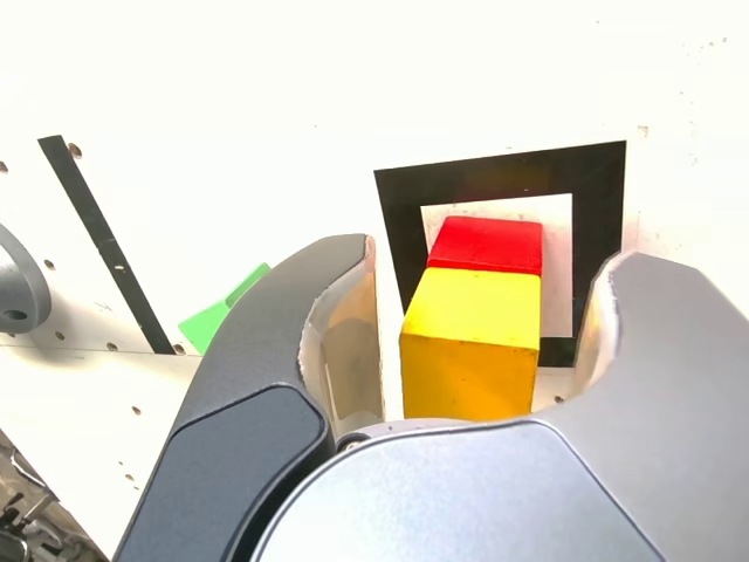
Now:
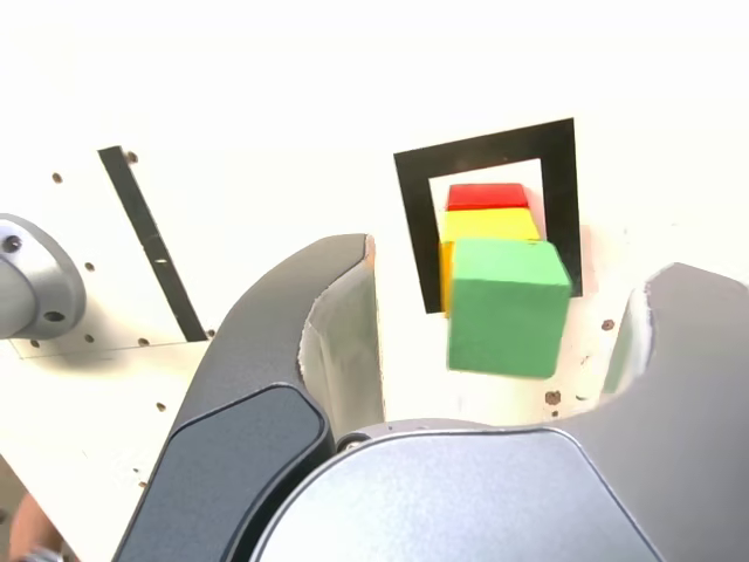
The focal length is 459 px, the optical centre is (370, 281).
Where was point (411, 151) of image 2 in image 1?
[396, 169]
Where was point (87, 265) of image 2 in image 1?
[46, 262]
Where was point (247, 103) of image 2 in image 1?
[194, 94]
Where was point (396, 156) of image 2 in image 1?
[377, 173]
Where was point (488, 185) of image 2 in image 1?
[497, 223]
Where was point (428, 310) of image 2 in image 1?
hidden
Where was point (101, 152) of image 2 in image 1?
[41, 141]
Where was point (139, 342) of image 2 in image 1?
[108, 346]
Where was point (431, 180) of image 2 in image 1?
[422, 208]
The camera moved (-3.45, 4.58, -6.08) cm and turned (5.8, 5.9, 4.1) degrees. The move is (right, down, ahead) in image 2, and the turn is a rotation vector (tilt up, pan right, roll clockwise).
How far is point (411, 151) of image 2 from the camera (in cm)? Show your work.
Match in image 1: (396, 169)
Lens distortion: small
Corrected for the turn = (396, 169) rotated by (-5.8, -5.9, -4.1) degrees = (342, 217)
Parallax in x = 342 - 411 = -69 px
Pixels from centre = 342 - 370 = -28 px
Depth = (focal length * move right - pixels from centre * move ahead) / parallax = (459 * (-3.45) - (-28) * (-6.08)) / (-69) = (-1583.55 - 170.24) / (-69) = -1753.79 / (-69) = 25.4 cm
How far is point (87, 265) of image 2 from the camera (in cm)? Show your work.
Match in image 1: (46, 262)
Lens distortion: small
Corrected for the turn = (46, 262) rotated by (-5.8, -5.9, -4.1) degrees = (-31, 336)
Parallax in x = -31 - 87 = -118 px
Pixels from centre = -31 - 370 = -401 px
Depth = (focal length * move right - pixels from centre * move ahead) / parallax = (459 * (-3.45) - (-401) * (-6.08)) / (-118) = (-1583.55 - 2438.08) / (-118) = -4021.63 / (-118) = 34.1 cm
